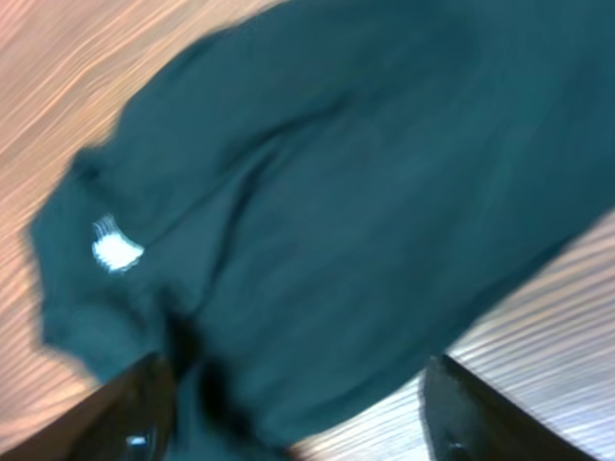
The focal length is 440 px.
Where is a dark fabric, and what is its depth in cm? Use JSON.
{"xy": [370, 153], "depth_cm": 27.3}
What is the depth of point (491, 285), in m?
0.25
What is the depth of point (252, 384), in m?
0.29
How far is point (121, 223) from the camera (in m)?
0.34
